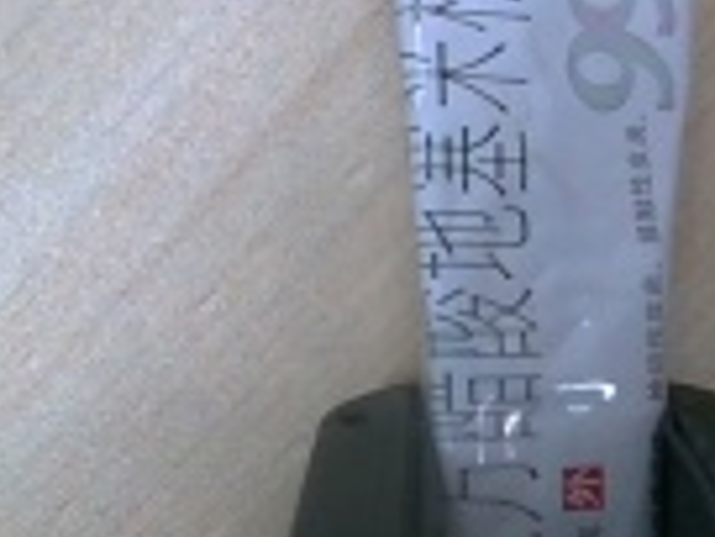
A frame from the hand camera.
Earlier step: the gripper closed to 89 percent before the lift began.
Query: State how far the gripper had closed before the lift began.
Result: It had closed to 89 percent.
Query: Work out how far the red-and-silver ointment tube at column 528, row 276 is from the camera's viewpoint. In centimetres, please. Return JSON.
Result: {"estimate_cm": 8.6}
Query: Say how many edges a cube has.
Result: A cube has 12 edges.
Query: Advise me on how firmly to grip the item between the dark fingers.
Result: Hold it with light, even pressure so that its contents aren't squeezed out.
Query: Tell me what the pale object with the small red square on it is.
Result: It looks like a tube of ointment or cream.
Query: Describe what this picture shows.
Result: A whitish tube printed with Chinese characters sits between two dark gripper fingers above a light wood-grain surface.
